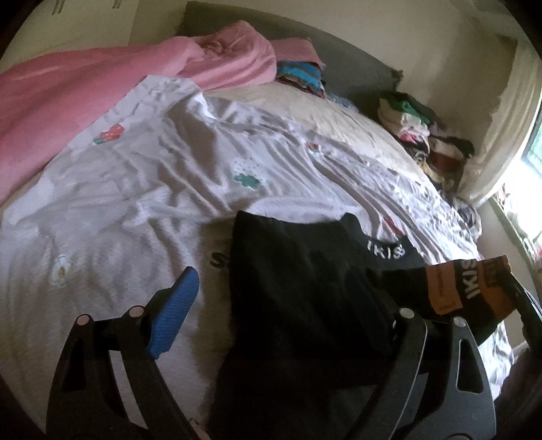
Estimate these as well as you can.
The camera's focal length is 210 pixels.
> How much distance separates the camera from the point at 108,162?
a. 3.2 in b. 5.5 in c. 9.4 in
c. 9.4 in
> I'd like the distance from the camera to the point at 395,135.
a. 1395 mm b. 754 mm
a. 1395 mm
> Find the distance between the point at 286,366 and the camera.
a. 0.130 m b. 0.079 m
a. 0.130 m
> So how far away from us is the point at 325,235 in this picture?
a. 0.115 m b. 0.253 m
b. 0.253 m
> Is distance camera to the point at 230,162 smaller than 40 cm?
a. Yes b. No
a. Yes
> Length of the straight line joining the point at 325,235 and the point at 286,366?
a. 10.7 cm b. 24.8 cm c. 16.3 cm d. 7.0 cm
c. 16.3 cm
